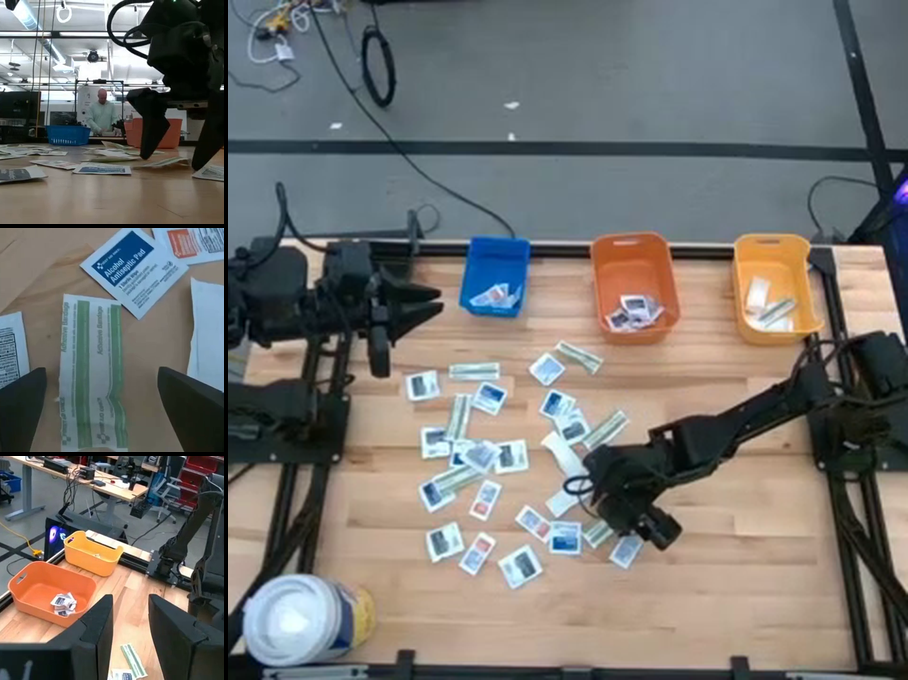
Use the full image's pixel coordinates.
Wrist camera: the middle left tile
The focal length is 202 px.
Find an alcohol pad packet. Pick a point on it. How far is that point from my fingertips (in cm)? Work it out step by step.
Where the fingertips would meet: pixel (103, 375), depth ≈ 10.9 cm
Alcohol pad packet: pixel (134, 268), depth ≈ 12.6 cm
Forward = object depth - fingertip depth = 12.6 - 10.9 = 1.7 cm
Right of the fingertips ≈ 2.1 cm
Down from the fingertips ≈ -6.4 cm
Total distance = sqrt(forward^2 + right^2 + down^2) = sqrt(1.7^2 + 2.1^2 + (-6.4)^2) = 6.9 cm
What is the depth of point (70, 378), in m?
0.108
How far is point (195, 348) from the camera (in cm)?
11.8
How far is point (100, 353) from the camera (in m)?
0.114
